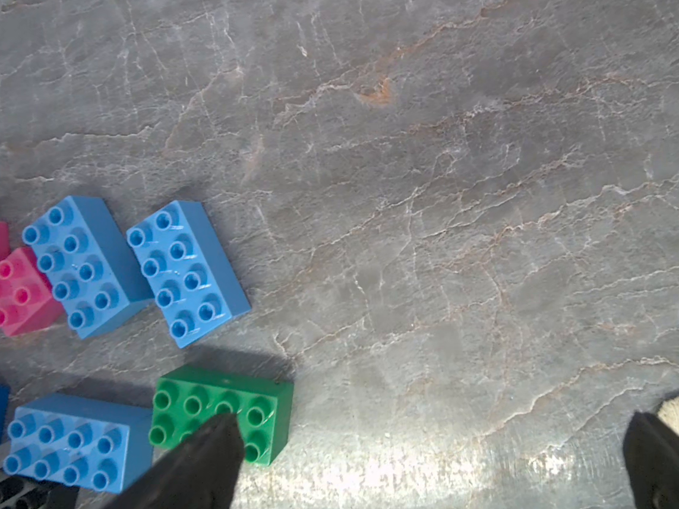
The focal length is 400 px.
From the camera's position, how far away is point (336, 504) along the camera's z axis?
228mm

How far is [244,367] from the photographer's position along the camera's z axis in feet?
0.791

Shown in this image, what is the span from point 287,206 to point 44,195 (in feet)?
0.477

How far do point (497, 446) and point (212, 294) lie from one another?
16.1 centimetres

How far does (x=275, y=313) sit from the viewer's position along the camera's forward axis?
0.234 metres

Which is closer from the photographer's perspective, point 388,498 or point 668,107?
point 668,107

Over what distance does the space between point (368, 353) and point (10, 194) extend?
0.741 feet

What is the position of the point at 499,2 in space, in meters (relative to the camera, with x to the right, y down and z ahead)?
(0.084, -0.124, 0.188)

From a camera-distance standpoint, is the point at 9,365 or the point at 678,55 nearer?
the point at 678,55

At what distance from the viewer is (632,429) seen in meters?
0.091

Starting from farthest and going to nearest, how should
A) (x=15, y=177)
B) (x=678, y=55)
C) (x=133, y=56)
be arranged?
(x=15, y=177)
(x=133, y=56)
(x=678, y=55)

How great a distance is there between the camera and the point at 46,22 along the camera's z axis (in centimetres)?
26.5

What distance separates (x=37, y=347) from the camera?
0.915 feet

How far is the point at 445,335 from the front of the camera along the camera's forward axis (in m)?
0.206

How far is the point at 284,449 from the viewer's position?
236 millimetres

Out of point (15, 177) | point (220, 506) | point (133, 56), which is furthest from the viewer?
point (15, 177)

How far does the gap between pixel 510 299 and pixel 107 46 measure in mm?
262

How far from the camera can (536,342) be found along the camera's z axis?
0.192m

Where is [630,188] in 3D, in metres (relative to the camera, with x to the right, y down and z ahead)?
(0.146, -0.030, 0.174)

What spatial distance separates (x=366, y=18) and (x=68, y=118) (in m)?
0.180

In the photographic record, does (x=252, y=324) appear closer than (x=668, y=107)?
No

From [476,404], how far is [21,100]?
30.4 centimetres

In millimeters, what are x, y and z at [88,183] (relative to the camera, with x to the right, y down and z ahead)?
(-138, -40, 264)
